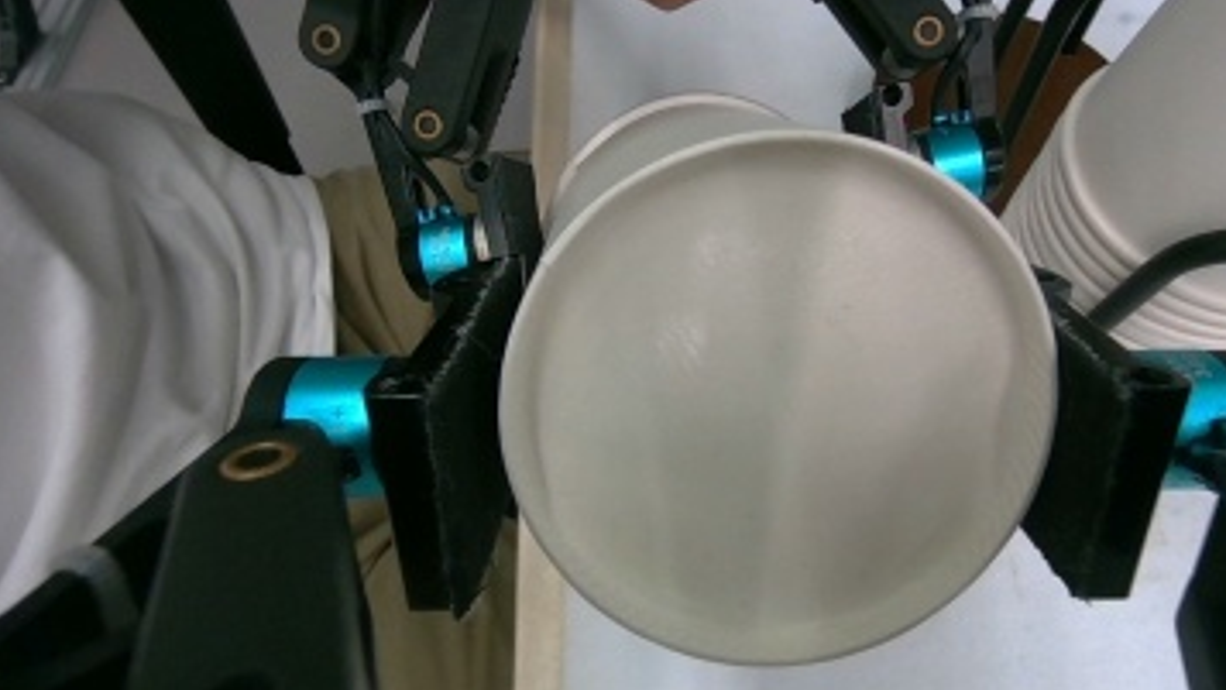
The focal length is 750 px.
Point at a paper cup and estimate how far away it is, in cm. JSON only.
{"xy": [781, 372], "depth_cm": 8.2}
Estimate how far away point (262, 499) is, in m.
0.064
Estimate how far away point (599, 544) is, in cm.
8.9
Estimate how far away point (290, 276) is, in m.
0.355
